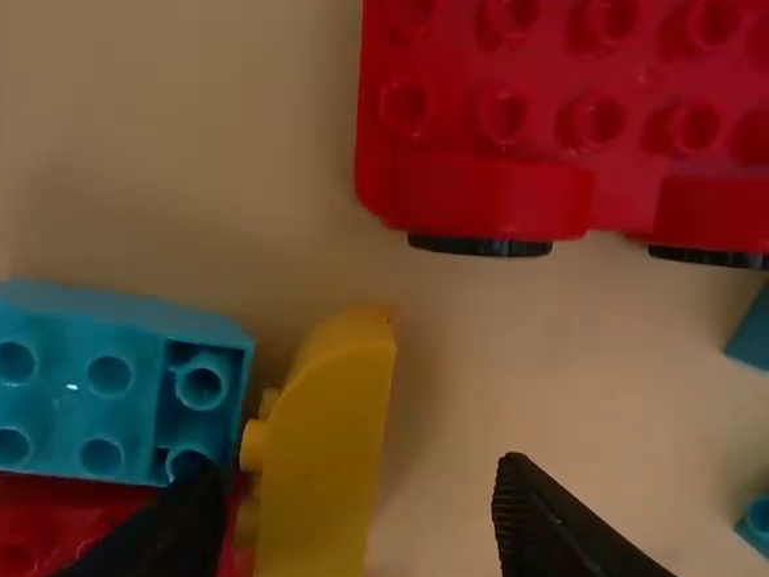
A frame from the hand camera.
Q: Tell me how far the end effector's fingertips are from the yellow block at (322, 485). Give it in inches. Leave out the unit.
A: 0.4
Q: Depth of the teal block at (85, 394) from the viewer (inches)? Leave out the unit.
A: 3.5
Q: Which side would I find the red block at (4, 547) on relative to my fingers, left or right?
A: left
Q: How far apart sideways are the gripper tips and the teal block at (85, 394), and in what direction (inches)? Leave out the unit. Count right as positive.
A: -1.9
Q: quick one: wrist camera frame, up or down for the fingers to point at the teal block at (85, 394)
A: up
